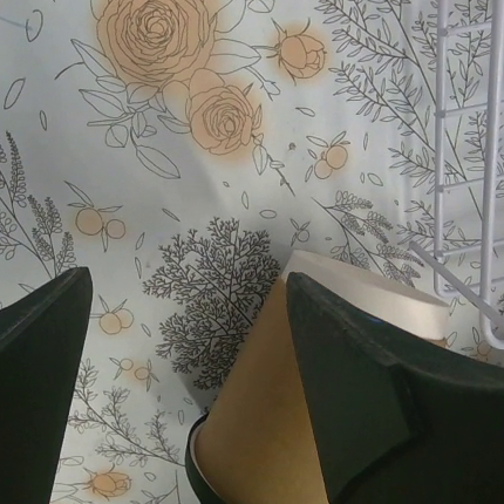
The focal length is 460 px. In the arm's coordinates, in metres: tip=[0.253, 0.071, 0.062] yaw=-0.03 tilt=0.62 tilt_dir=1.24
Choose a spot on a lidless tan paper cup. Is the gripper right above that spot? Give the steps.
Lidless tan paper cup: pixel (253, 451)
Going straight down, the gripper lands at: (165, 238)
Offset right in the picture ≈ 0.021 m
Offset up in the picture ≈ -0.060 m
Picture right, in the arm's axes = (cos(yaw), sin(yaw)) = (cos(-0.03), sin(-0.03)) = (1.000, -0.030)
Picture up, in the arm's axes = (-sin(yaw), cos(yaw)) = (0.030, 1.000)
Move = offset right * picture right + offset up * picture up = 0.021 * (1.000, -0.030) + (-0.060) * (0.030, 1.000) = (0.019, -0.061) m
New position = tip + move = (0.253, 0.071) + (0.019, -0.061) = (0.272, 0.010) m
Distance to move = sqrt(0.019^2 + (-0.061)^2) = 0.064 m
Lined up (within 0.02 m)? 0.064 >= 0.02, so no
